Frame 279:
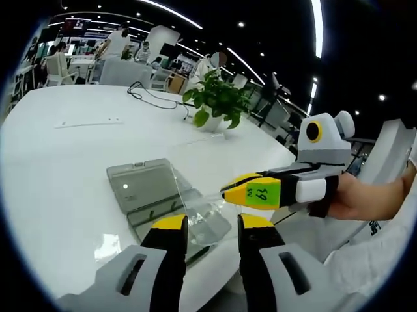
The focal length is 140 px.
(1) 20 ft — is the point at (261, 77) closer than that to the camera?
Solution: Yep
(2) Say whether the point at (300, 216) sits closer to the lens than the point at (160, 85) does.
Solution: Yep
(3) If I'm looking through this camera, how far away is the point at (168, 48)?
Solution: The range from the camera to the point at (168, 48) is 9.1 ft.
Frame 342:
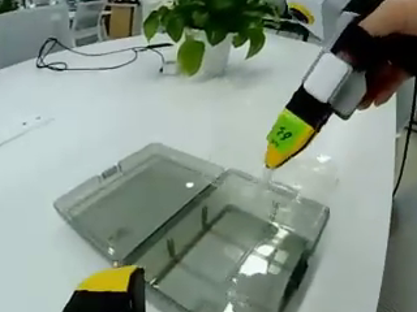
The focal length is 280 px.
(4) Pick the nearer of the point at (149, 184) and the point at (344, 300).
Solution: For the point at (149, 184) versus the point at (344, 300), closer to the camera is the point at (344, 300).
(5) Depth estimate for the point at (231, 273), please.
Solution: In camera coordinates, the point at (231, 273) has a depth of 0.8 ft.
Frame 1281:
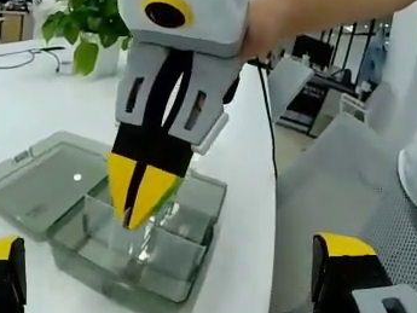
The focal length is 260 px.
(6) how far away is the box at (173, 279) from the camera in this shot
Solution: In camera coordinates, the box at (173, 279) has a depth of 0.7 ft.
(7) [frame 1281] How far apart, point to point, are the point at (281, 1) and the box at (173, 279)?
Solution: The vector from the point at (281, 1) to the box at (173, 279) has a length of 0.9 ft.
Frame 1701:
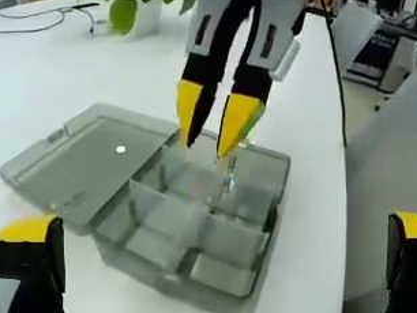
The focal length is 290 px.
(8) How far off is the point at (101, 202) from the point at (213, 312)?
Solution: In the real scene, the point at (213, 312) and the point at (101, 202) are separated by 0.4 ft, point to point.
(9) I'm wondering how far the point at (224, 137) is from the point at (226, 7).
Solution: The point at (224, 137) lies at a distance from the point at (226, 7) of about 0.3 ft.
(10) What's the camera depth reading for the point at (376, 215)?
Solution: The camera sees the point at (376, 215) at a depth of 0.9 ft.
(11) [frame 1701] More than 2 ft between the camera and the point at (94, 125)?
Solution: Nope
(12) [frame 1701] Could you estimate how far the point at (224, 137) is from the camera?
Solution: The estimated depth of the point at (224, 137) from the camera is 0.6 ft.
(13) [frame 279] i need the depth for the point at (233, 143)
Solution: The point at (233, 143) lies at roughly 2.5 ft from the camera.
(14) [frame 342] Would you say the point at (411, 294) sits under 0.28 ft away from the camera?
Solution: Nope
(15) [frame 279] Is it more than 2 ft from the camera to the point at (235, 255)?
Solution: Nope
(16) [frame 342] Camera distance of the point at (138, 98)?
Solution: The camera is separated from the point at (138, 98) by 1.9 ft.
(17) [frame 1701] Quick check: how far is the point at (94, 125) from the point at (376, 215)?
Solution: Measured in 3D, the distance from the point at (94, 125) to the point at (376, 215) is 1.1 ft.
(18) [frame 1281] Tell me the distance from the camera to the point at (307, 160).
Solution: The depth of the point at (307, 160) is 1.3 ft.
